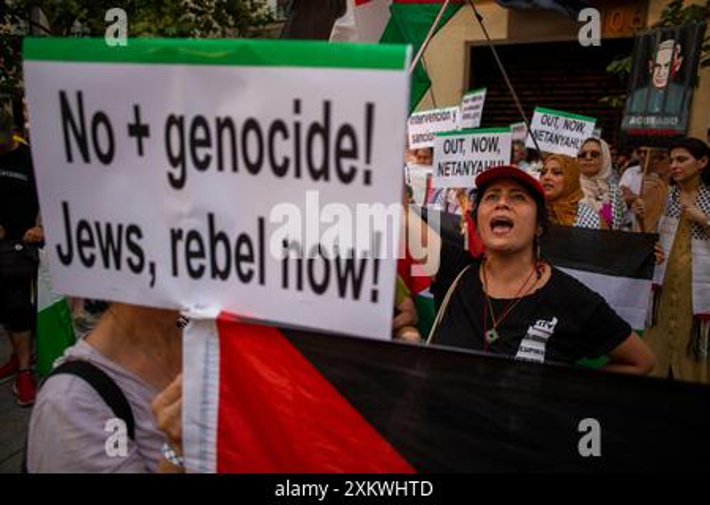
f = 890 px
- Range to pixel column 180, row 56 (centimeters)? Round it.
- Maybe 96 centimeters.
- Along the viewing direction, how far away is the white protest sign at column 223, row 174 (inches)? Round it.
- 39 inches from the camera.
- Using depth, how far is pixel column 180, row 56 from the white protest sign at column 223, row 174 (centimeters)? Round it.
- Roughly 13 centimeters.
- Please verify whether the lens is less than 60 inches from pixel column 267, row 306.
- yes
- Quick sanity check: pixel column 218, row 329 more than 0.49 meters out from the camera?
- yes
